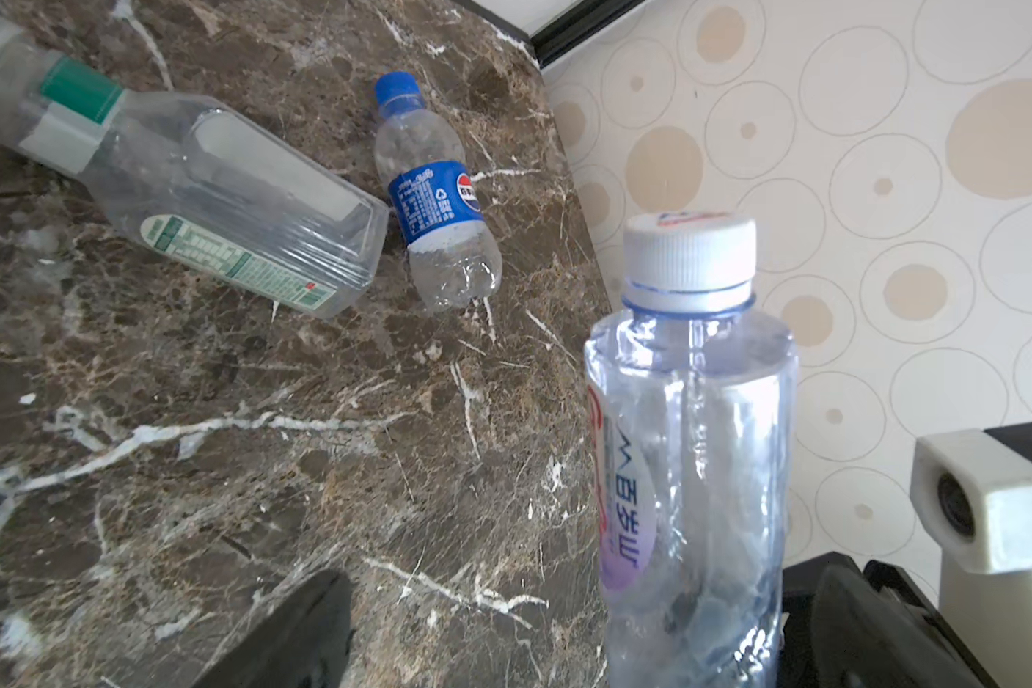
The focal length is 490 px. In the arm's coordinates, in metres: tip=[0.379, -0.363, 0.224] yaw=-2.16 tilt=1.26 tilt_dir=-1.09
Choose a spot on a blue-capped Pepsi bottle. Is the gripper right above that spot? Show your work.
Blue-capped Pepsi bottle: at (455, 258)
Spot straight below the gripper: (128, 616)
Offset right in the picture ≈ 0.089 m
Offset up in the picture ≈ 0.192 m
Picture right, in the arm's axes = (cos(yaw), sin(yaw)) = (cos(-2.16), sin(-2.16)) = (-0.556, -0.831)
Picture up, in the arm's axes = (-sin(yaw), cos(yaw)) = (0.831, -0.556)
Move = offset right * picture right + offset up * picture up = 0.089 * (-0.556, -0.831) + 0.192 * (0.831, -0.556) = (0.110, -0.181) m
New position = tip + move = (0.379, -0.363) + (0.110, -0.181) = (0.489, -0.544) m
Distance to move = sqrt(0.110^2 + (-0.181)^2) = 0.212 m
Lined up (within 0.02 m)? 0.212 >= 0.02, so no
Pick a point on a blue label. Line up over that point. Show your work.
Blue label: at (431, 194)
Spot straight below the gripper: (128, 616)
Offset right in the picture ≈ 0.065 m
Offset up in the picture ≈ 0.226 m
Picture right, in the arm's axes = (cos(yaw), sin(yaw)) = (cos(-2.16), sin(-2.16)) = (-0.556, -0.831)
Picture up, in the arm's axes = (-sin(yaw), cos(yaw)) = (0.831, -0.556)
Move = offset right * picture right + offset up * picture up = 0.065 * (-0.556, -0.831) + 0.226 * (0.831, -0.556) = (0.152, -0.180) m
New position = tip + move = (0.379, -0.363) + (0.152, -0.180) = (0.531, -0.543) m
Distance to move = sqrt(0.152^2 + (-0.180)^2) = 0.236 m
Lined up already (within 0.02 m)? 0.236 >= 0.02, so no
